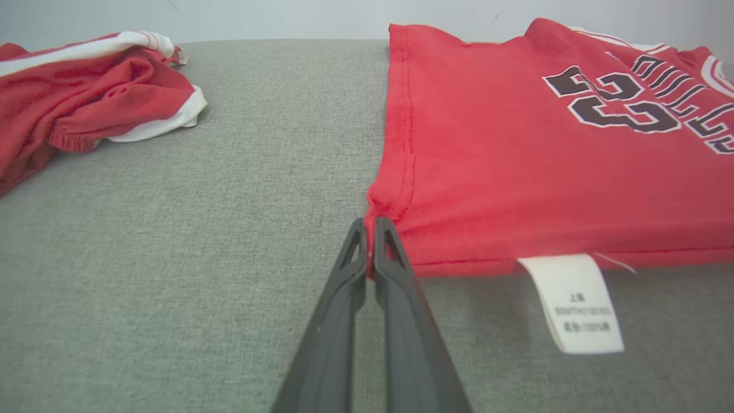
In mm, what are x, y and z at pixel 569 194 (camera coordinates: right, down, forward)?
(113, -14, 152)

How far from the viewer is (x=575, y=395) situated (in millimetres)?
110

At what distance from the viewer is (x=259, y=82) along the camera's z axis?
0.245m

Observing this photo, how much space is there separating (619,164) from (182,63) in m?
0.399

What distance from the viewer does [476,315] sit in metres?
0.126

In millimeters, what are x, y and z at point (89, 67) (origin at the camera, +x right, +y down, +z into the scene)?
(-183, -100, 171)

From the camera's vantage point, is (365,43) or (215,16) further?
(215,16)

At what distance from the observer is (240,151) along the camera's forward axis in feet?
0.602

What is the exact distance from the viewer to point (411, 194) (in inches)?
6.00

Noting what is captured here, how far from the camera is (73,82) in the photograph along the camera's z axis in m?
0.169

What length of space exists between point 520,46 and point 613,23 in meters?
0.433

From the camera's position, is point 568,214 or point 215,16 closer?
point 568,214

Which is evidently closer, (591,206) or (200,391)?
(200,391)

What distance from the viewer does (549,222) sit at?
14.0 cm

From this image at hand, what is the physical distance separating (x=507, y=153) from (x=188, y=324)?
0.202 metres

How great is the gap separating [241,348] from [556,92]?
289 mm

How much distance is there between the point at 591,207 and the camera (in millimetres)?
146
